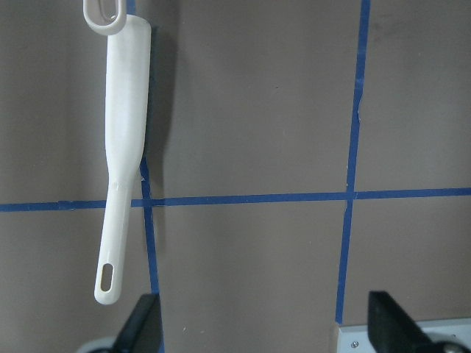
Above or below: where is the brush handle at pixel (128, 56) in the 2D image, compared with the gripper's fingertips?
above
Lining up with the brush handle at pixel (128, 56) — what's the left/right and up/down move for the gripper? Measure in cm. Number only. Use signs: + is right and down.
-11.2, -15.4
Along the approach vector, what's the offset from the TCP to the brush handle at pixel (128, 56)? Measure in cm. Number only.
16.7
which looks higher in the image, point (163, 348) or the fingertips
the fingertips
